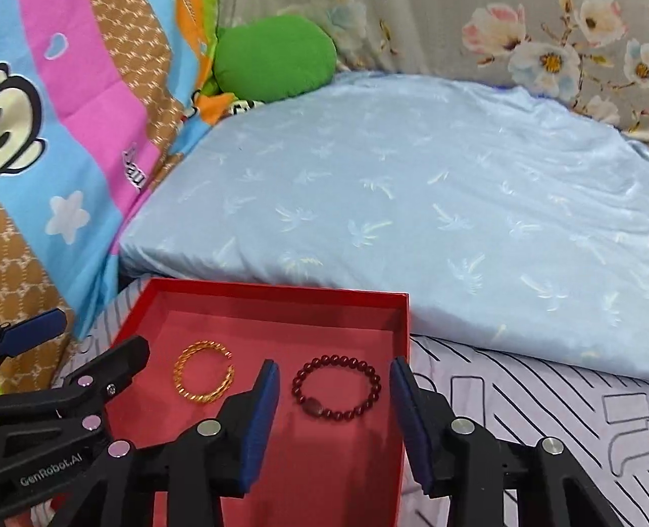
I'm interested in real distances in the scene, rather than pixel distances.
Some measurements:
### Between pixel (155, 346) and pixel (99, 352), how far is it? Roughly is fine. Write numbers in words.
eighty-three millimetres

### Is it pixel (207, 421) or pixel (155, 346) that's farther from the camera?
pixel (155, 346)

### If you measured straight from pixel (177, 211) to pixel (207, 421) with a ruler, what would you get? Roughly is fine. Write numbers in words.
three hundred fifty-three millimetres

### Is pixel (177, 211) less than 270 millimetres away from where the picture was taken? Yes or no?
no

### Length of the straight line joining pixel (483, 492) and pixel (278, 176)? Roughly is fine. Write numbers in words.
three hundred ninety-nine millimetres

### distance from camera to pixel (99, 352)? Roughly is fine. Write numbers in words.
two hundred seventy millimetres

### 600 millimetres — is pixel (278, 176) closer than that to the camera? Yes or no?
yes

